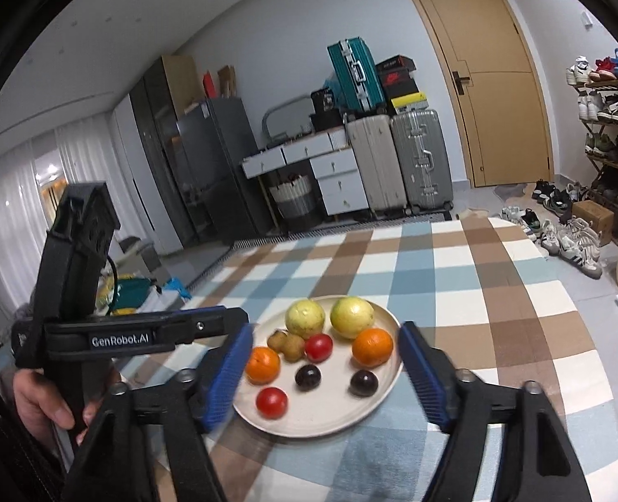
point (331, 260) z distance from camera (metres): 0.50
farther of point (292, 106) and point (321, 393): point (292, 106)
measured depth of point (344, 214) (metres): 2.48
point (240, 337) distance to camera (metres): 0.11
3D distance between point (344, 214) and point (292, 106) (metres): 1.24
point (231, 55) depth from viewpoint (metres): 2.17
depth reading for point (292, 210) (metres): 2.47
